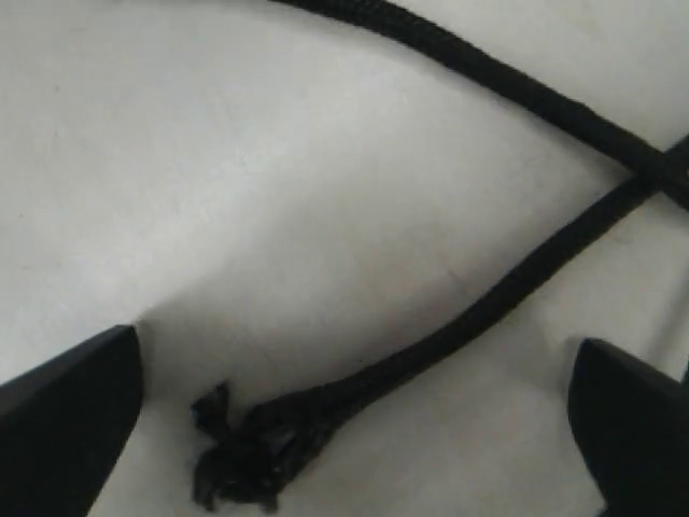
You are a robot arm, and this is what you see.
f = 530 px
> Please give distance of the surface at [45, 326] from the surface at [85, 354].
3.8 centimeters.
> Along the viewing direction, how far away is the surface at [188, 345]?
12.9 centimeters.
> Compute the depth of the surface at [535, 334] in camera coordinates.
12.9 centimeters.
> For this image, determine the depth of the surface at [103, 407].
10.4 centimeters.
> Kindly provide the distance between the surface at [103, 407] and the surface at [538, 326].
9.8 centimeters.
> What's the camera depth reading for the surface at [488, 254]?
12.8 centimeters.
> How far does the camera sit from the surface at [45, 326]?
12.9 centimeters.
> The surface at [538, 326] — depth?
12.9 centimeters.
